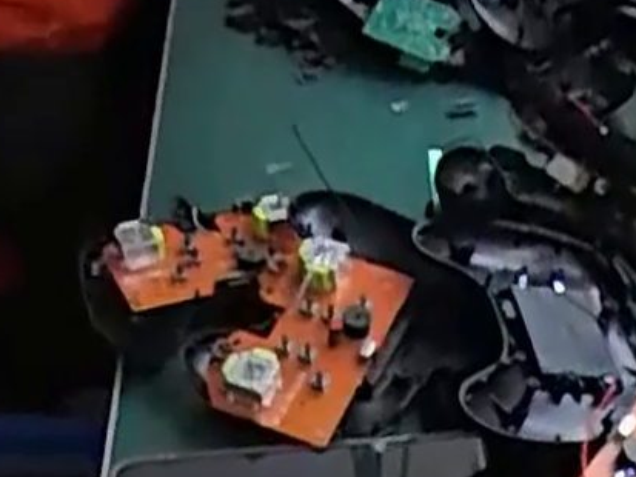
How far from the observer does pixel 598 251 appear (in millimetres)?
533

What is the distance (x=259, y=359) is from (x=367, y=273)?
0.070 meters

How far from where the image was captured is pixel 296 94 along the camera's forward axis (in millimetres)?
827

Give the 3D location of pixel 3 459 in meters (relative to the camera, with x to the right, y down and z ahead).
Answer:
(-0.259, 0.183, 1.032)

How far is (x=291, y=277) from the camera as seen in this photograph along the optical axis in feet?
1.706

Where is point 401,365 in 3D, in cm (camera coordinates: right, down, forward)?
(3.5, 5.4, 51.4)

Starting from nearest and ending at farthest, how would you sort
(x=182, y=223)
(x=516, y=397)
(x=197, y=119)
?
1. (x=516, y=397)
2. (x=182, y=223)
3. (x=197, y=119)

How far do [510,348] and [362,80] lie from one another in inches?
14.83

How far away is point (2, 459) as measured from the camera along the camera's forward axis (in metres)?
1.032

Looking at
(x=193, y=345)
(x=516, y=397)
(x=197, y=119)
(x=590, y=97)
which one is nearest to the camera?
(x=516, y=397)

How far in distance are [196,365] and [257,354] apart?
0.117 ft

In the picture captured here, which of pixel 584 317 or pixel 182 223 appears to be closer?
pixel 584 317

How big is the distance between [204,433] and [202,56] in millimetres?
439

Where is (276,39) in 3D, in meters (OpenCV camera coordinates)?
(-0.029, -0.142, 0.867)

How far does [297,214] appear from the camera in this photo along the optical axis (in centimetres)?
56.1

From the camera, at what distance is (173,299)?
1.787 ft

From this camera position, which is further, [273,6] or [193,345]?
[273,6]

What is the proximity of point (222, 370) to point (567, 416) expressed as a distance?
0.137 m

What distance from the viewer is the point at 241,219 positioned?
1.929 feet

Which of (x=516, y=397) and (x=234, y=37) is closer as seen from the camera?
(x=516, y=397)

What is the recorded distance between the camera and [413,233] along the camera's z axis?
517mm

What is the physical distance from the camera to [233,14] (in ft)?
2.957
